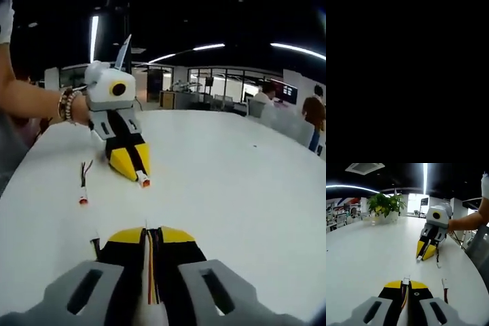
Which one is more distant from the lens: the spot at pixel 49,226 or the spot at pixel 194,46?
The spot at pixel 194,46
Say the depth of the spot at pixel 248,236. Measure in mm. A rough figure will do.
121 mm
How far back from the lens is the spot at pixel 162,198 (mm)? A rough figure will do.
169 mm
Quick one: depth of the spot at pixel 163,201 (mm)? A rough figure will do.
164 mm
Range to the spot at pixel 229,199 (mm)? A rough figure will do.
172 mm
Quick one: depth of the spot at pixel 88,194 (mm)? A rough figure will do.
160 mm
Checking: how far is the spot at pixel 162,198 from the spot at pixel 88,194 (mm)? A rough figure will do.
93 mm
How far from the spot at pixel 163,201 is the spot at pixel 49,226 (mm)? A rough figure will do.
136 mm
